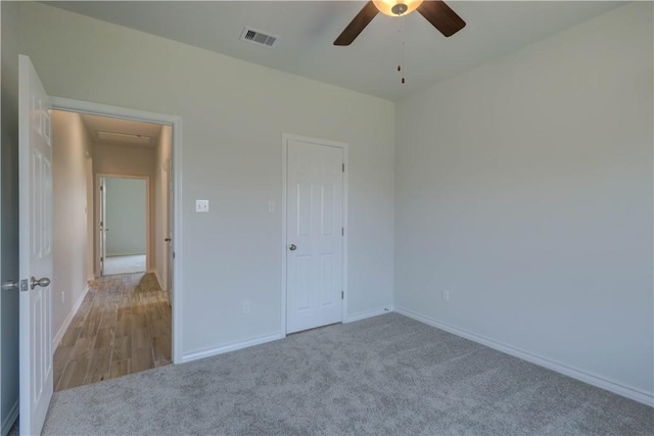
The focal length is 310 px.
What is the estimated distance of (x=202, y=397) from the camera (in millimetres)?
2150

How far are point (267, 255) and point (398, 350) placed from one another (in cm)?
154

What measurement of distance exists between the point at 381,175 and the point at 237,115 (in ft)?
6.21

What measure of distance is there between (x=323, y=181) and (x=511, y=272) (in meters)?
2.05

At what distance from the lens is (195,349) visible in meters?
2.72

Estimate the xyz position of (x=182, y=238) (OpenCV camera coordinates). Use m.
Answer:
(-1.24, 0.18, 2.66)

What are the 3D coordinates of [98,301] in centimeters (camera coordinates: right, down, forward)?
(-331, 121, 448)

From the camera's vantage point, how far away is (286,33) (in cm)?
248

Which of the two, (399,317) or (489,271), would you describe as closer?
(489,271)

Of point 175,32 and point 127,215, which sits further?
point 127,215

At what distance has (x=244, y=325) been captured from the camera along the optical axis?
2.97m

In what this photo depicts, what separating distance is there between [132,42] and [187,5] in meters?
0.64

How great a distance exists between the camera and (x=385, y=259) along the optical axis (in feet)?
13.1

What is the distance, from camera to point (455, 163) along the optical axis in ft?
10.8

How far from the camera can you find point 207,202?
2770 millimetres

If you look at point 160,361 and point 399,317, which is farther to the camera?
point 399,317

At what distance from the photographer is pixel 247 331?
2992mm

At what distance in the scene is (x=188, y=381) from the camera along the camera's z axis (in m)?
2.36

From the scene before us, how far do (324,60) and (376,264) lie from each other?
2.40 meters

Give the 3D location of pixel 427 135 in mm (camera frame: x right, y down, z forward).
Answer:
(1166, -959, 3580)

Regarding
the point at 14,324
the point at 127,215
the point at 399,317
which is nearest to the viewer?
the point at 14,324

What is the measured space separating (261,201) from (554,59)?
279cm

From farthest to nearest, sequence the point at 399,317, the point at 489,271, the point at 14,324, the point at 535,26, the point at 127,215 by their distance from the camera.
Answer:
the point at 127,215 > the point at 399,317 > the point at 489,271 > the point at 535,26 > the point at 14,324
